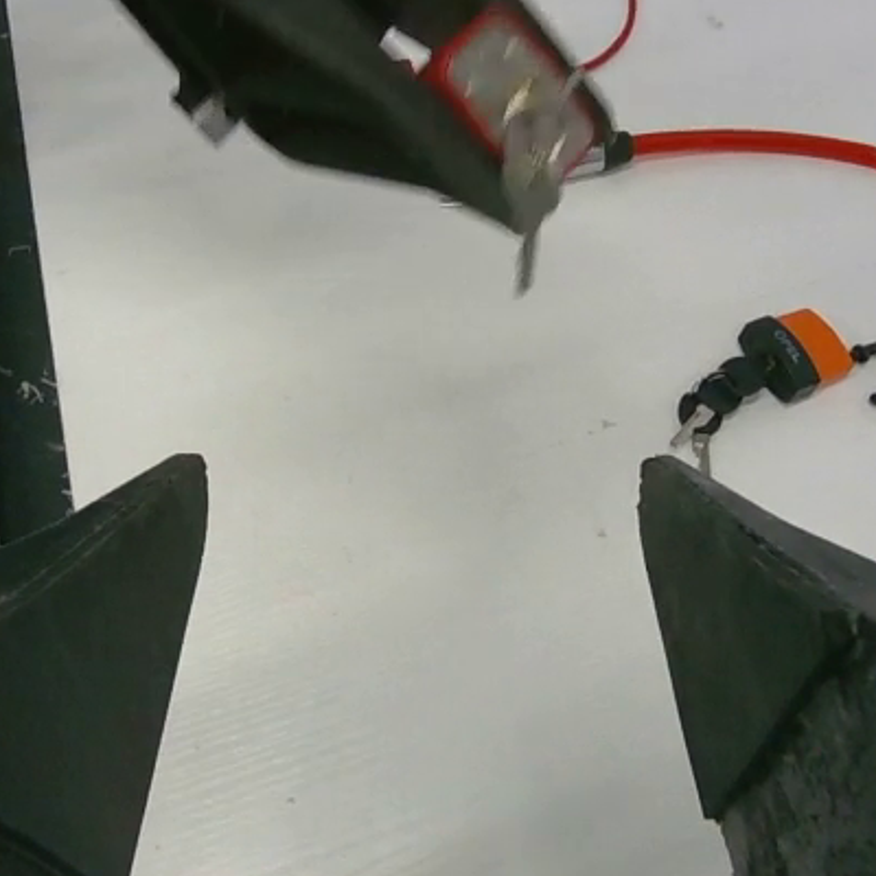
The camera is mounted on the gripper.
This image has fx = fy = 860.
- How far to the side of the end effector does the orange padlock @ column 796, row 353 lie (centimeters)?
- 18.8 cm right
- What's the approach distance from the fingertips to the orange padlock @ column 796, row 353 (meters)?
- approx. 0.206 m
